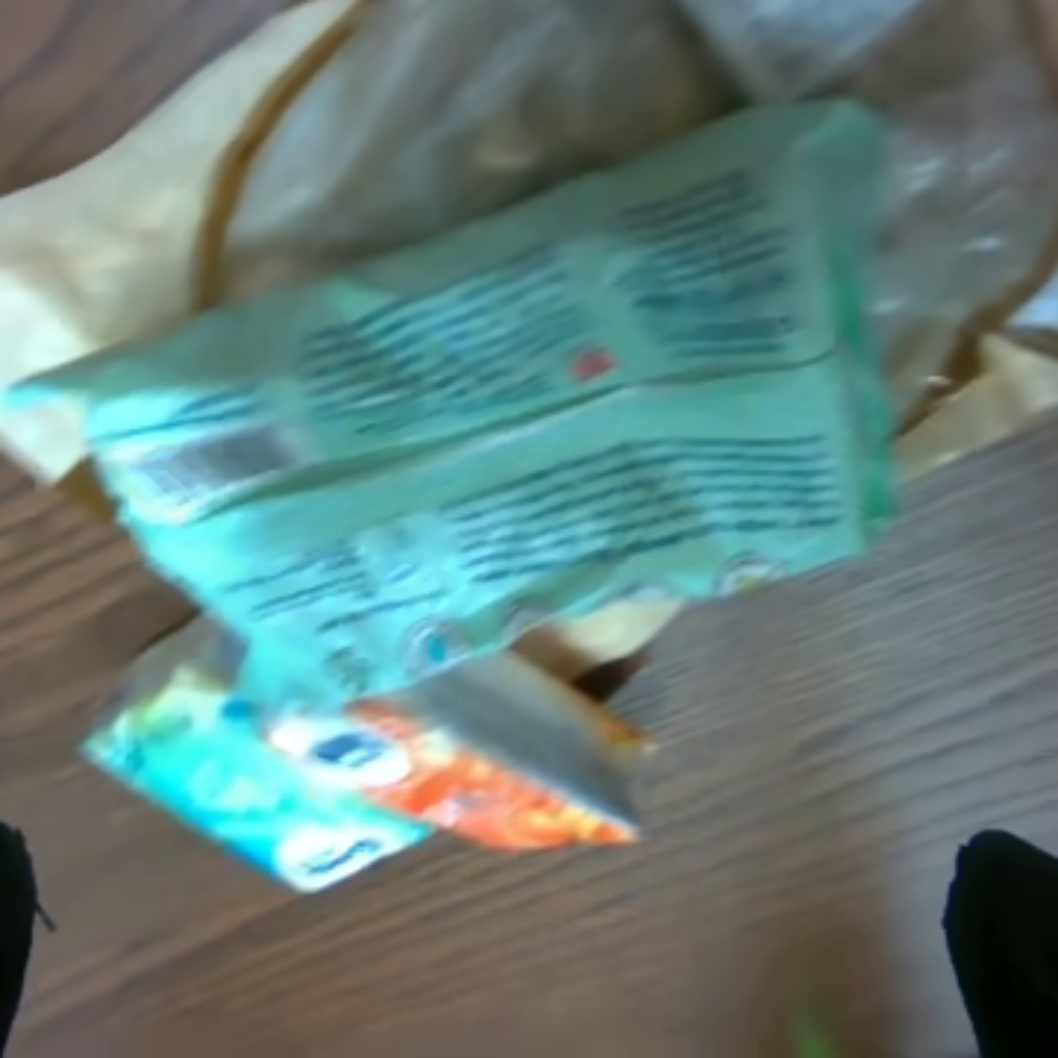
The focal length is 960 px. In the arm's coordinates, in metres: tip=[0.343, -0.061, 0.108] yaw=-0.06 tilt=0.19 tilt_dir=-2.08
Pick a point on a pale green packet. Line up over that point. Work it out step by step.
Pale green packet: at (542, 424)
Where the gripper would land: (533, 521)
Gap right in the image ≈ 0.001 m
Gap up in the image ≈ 0.017 m
Image right, in the arm's axes = (cos(yaw), sin(yaw)) = (cos(-0.06), sin(-0.06)) = (0.998, -0.060)
Image up, in the arm's axes = (-sin(yaw), cos(yaw)) = (0.060, 0.998)
Move = gap right × image right + gap up × image up = 0.001 × (0.998, -0.060) + 0.017 × (0.060, 0.998) = (0.002, 0.017) m
New position = tip + move = (0.343, -0.061) + (0.002, 0.017) = (0.345, -0.044) m
Length of the move = √(0.002² + 0.017²) = 0.017 m
Lined up before the move (within 0.02 m)? 0.017 < 0.02, so yes
